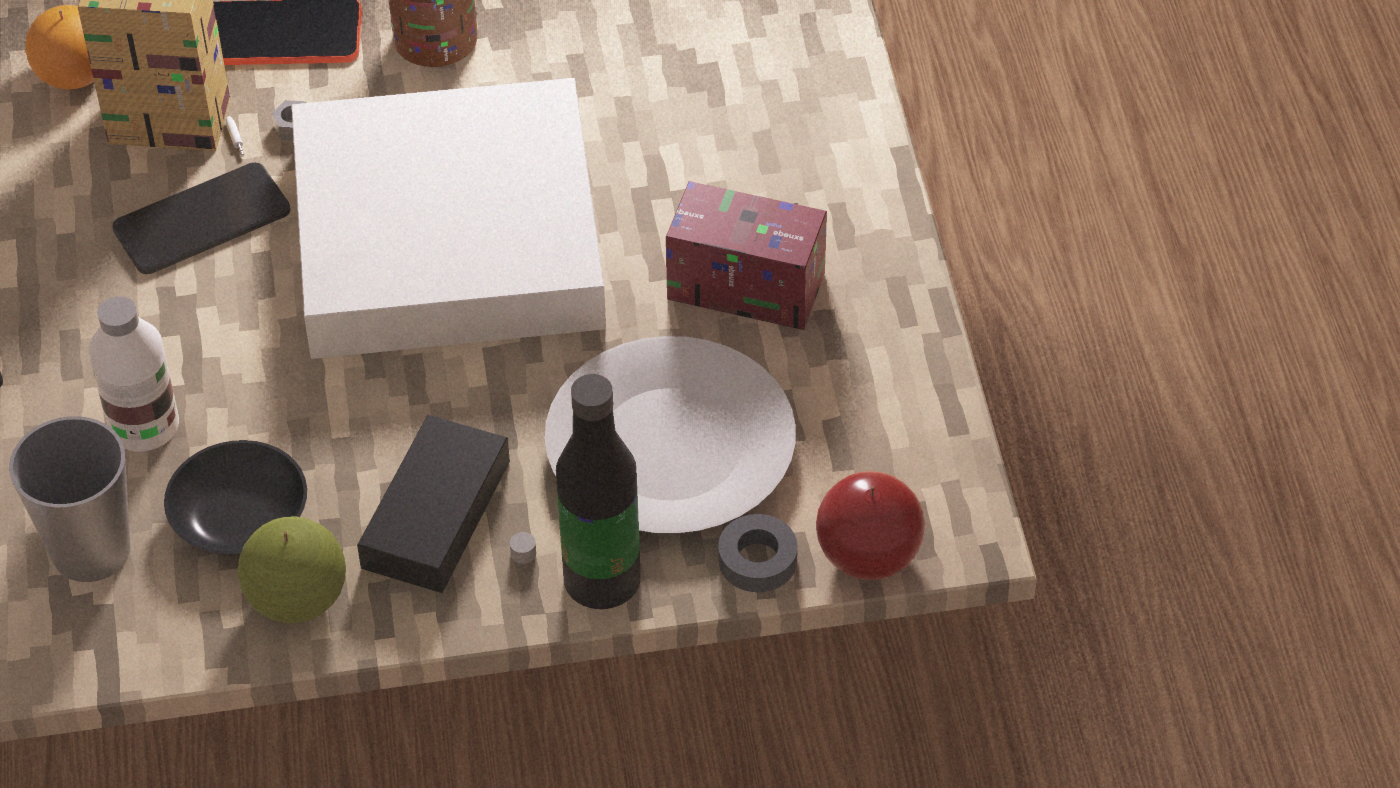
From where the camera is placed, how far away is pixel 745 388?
99.24 inches

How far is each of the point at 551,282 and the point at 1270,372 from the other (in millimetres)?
1098

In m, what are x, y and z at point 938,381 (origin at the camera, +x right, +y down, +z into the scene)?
(0.194, -0.010, 2.540)

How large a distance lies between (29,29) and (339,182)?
1.116 ft

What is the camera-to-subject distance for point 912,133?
3578 millimetres

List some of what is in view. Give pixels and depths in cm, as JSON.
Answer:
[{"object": "plate", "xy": [689, 428], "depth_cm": 250.6}, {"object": "cap", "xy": [523, 547], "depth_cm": 241.9}]

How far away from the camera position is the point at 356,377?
2.547m

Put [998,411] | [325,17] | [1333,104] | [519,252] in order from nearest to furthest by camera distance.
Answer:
[519,252] → [325,17] → [998,411] → [1333,104]

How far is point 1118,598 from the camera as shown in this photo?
3165 mm

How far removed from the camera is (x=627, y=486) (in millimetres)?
2299

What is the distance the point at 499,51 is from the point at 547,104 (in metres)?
0.141

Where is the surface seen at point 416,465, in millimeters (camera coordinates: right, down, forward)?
(-223, 56, 2448)

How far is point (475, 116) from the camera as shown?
265.6cm

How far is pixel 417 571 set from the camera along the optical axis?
239.8 centimetres

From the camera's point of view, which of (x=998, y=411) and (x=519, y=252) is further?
(x=998, y=411)

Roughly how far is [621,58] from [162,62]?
1.350 ft

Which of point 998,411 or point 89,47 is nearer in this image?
point 89,47

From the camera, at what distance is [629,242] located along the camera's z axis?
263.8cm
